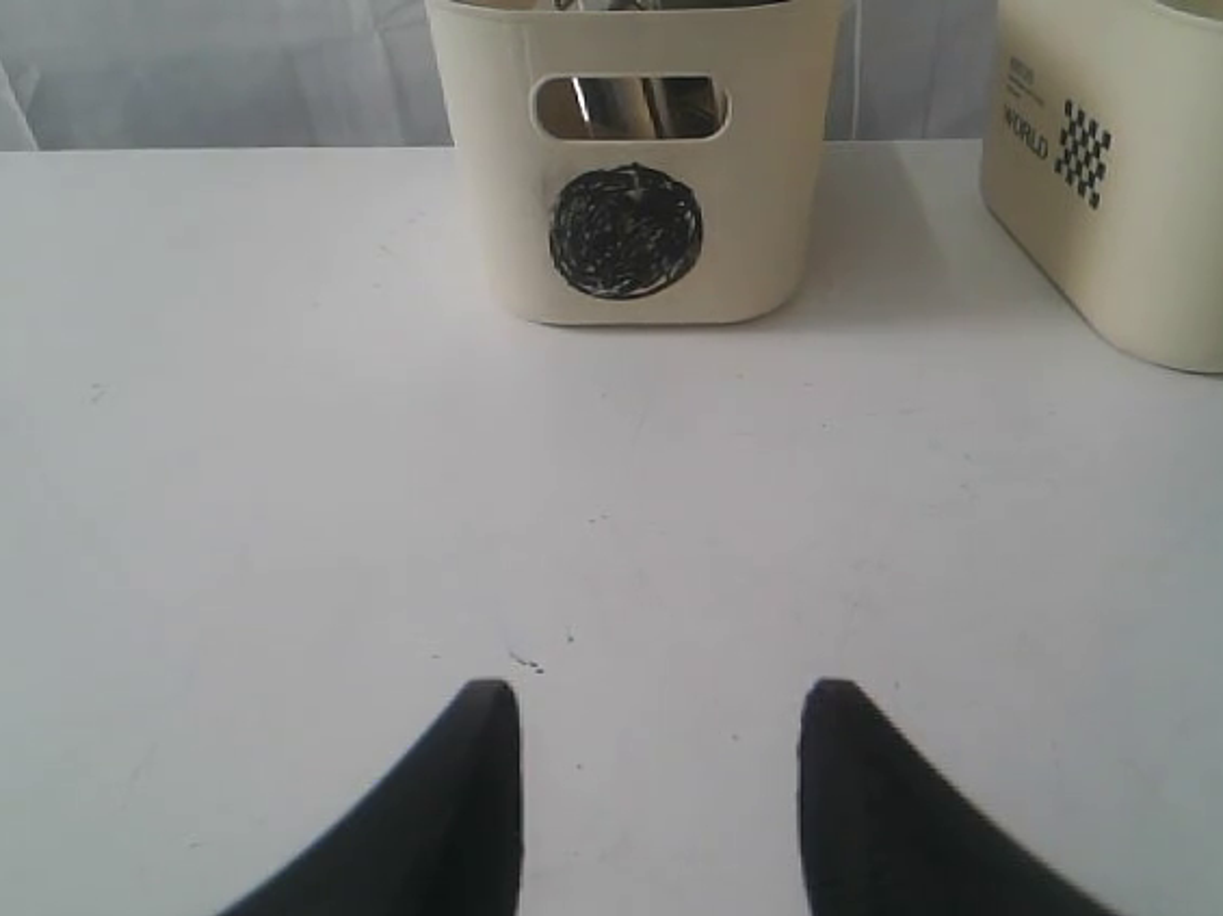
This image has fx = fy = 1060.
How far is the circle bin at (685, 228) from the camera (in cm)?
45.6
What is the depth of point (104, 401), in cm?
46.1
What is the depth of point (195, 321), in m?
0.517
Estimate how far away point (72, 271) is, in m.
0.562
